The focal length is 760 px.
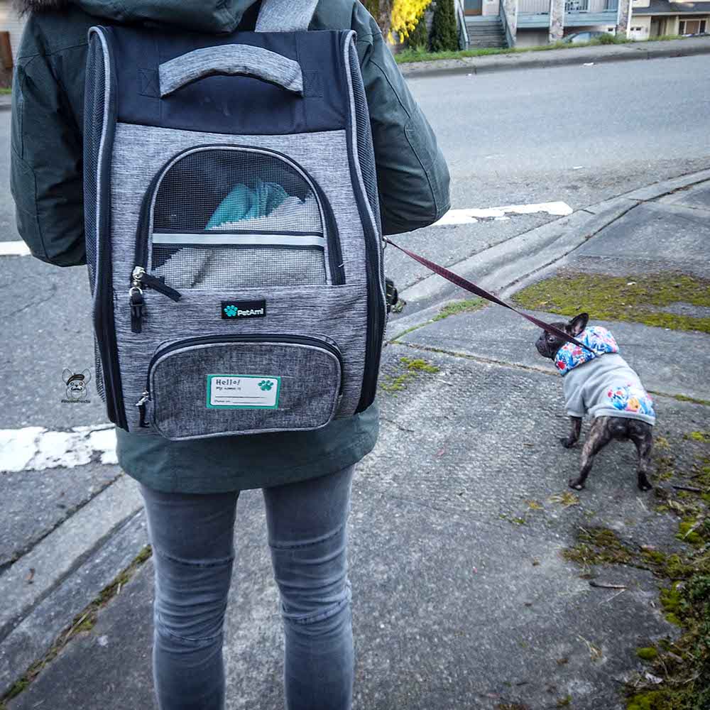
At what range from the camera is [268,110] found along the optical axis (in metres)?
1.35

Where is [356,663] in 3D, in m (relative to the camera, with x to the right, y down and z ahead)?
(0.00, 0.90, 2.22)

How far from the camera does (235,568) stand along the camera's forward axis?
2.63m

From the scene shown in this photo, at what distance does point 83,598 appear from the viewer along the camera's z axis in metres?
2.52

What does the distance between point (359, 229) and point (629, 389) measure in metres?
1.78

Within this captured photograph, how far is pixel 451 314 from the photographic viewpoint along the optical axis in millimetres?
4516

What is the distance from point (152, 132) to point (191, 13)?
8.3 inches

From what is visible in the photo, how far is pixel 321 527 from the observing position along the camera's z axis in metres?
1.66

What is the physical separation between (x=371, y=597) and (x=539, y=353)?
4.85ft

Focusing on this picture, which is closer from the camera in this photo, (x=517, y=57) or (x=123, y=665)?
(x=123, y=665)

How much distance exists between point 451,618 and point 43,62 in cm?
186

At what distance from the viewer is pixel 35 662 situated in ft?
7.52

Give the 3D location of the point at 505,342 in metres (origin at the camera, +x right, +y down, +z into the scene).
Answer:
(0.80, -0.07, 4.05)

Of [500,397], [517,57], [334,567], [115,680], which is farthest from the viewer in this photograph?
[517,57]

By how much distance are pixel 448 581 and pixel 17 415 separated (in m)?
2.35

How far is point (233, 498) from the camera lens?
162cm

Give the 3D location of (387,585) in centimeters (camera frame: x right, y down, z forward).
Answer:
(11, 76, 250)

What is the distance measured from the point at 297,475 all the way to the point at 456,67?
14343 millimetres

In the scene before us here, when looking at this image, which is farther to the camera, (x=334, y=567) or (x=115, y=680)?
(x=115, y=680)

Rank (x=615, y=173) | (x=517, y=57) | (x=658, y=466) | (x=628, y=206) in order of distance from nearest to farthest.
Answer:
1. (x=658, y=466)
2. (x=628, y=206)
3. (x=615, y=173)
4. (x=517, y=57)

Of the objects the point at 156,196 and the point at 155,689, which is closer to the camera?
the point at 156,196

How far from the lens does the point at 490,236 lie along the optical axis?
5.97 metres

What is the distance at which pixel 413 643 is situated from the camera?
2271 mm
